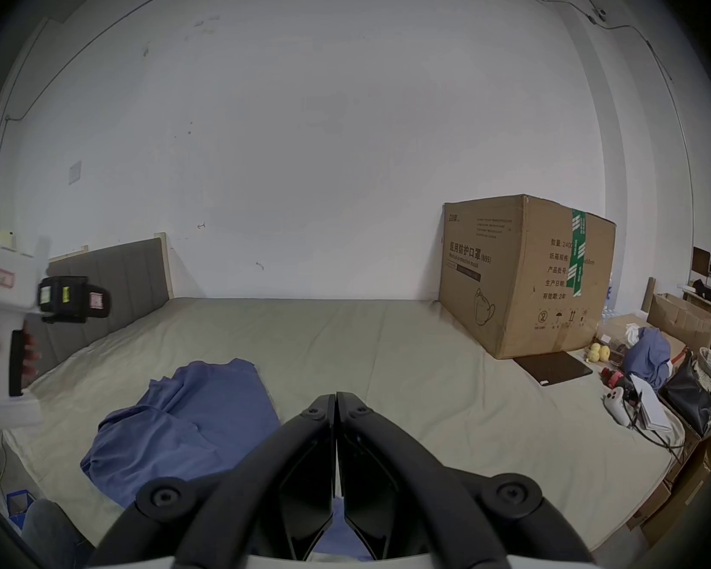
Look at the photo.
- the spot at (x=183, y=302) camera range: 1.09m.
- distance from camera to the spot at (x=486, y=224): 0.77m.
- 3D dist the spot at (x=522, y=430) to the spot at (x=434, y=276): 0.92m.
